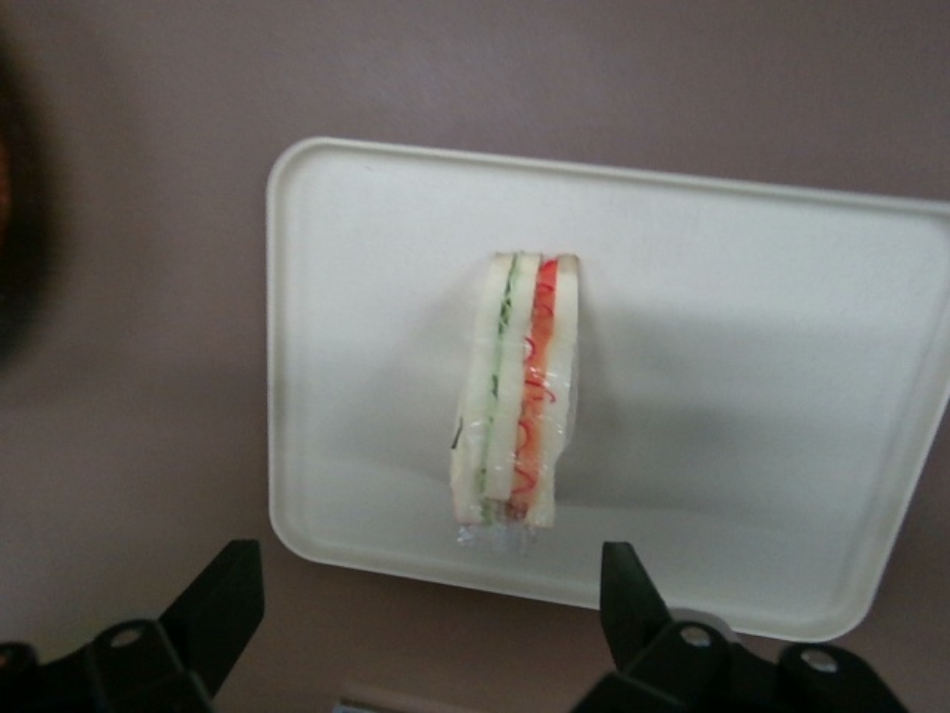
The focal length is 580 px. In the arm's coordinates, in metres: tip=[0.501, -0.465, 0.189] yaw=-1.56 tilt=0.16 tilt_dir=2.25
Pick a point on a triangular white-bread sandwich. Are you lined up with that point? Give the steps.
Triangular white-bread sandwich: pixel (517, 394)
Where the gripper would land: (479, 420)
Error right in the image: about 0.017 m
Error up in the image: about 0.011 m
Image right, in the arm's axes = (cos(yaw), sin(yaw)) = (cos(-1.56), sin(-1.56)) = (0.011, -1.000)
Image up, in the arm's axes = (-sin(yaw), cos(yaw)) = (1.000, 0.011)
Move = error right * image right + error up * image up = 0.017 * (0.011, -1.000) + 0.011 * (1.000, 0.011) = (0.011, -0.017) m
Goal = tip + move = (0.501, -0.465) + (0.011, -0.017) = (0.512, -0.482) m
Length of the move = sqrt(0.011^2 + (-0.017)^2) = 0.02025 m
Lined up (within 0.02 m)? 0.02025 >= 0.02, so no
